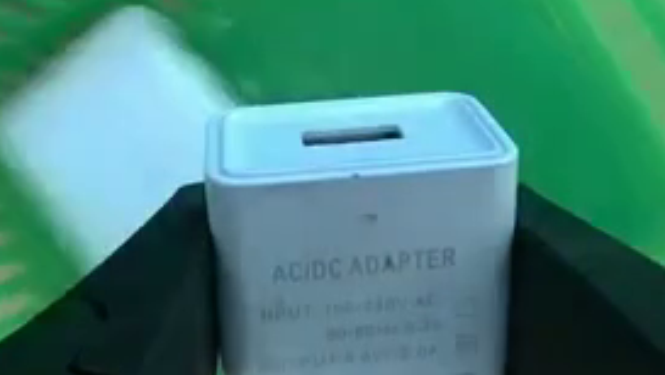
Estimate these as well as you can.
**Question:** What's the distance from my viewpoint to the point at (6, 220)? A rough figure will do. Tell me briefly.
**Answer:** Relative to the camera, the point at (6, 220) sits at a depth of 6 inches.

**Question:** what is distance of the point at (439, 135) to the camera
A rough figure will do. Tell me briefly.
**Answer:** The range from the camera to the point at (439, 135) is 4 inches.

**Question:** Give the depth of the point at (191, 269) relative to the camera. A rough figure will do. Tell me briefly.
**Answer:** In camera coordinates, the point at (191, 269) has a depth of 3 inches.

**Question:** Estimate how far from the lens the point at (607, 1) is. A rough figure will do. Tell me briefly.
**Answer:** The camera is separated from the point at (607, 1) by 6 inches.

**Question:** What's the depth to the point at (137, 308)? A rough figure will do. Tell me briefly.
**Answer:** The camera is separated from the point at (137, 308) by 3 inches.

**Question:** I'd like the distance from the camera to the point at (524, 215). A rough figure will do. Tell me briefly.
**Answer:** The z-distance from the camera to the point at (524, 215) is 4 inches.

